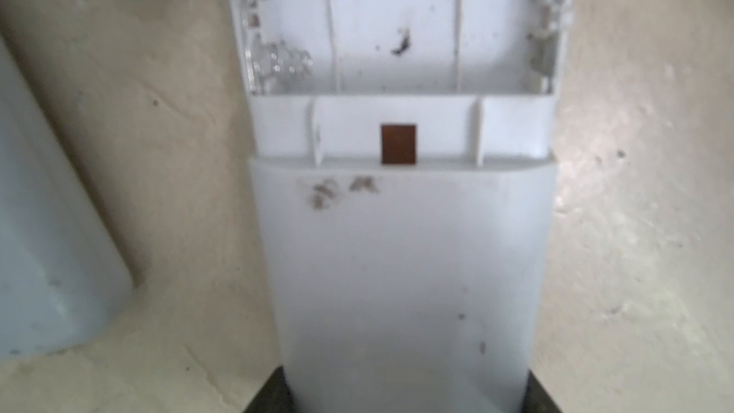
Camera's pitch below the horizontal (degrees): 63
